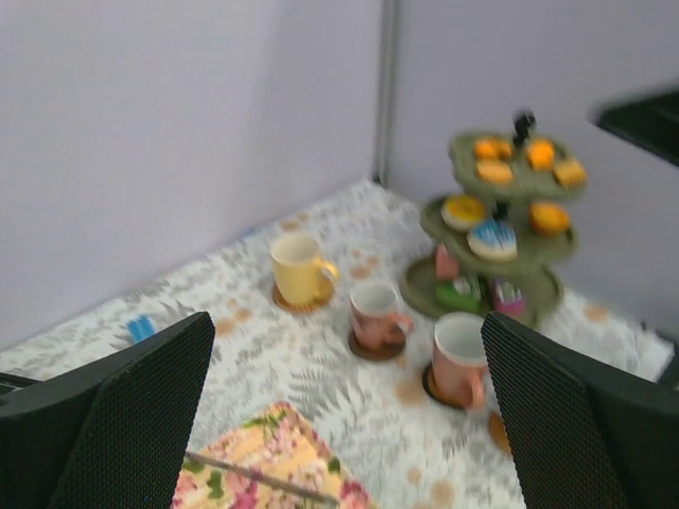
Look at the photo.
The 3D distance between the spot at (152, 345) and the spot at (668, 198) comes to 0.814 m.
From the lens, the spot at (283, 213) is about 0.982 m away.
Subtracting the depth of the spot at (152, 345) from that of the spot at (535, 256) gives 0.542 m.
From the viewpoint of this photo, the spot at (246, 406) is 0.629 m away.
